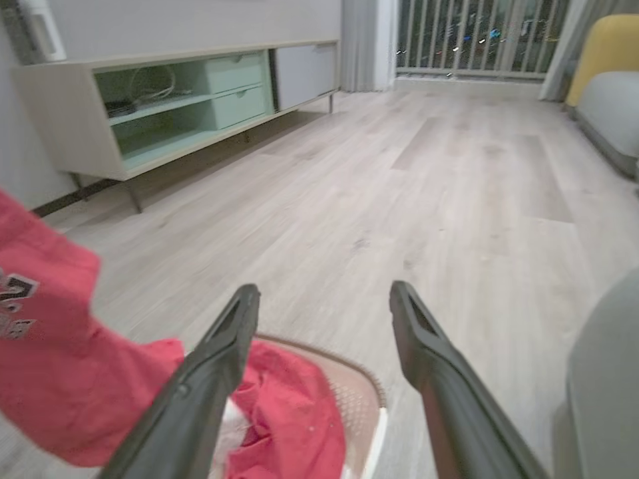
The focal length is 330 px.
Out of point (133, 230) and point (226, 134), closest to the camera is point (133, 230).
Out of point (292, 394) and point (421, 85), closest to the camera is point (292, 394).
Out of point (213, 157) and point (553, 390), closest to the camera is point (553, 390).
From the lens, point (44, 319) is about 24 centimetres away.
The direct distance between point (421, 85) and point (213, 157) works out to 292 centimetres.
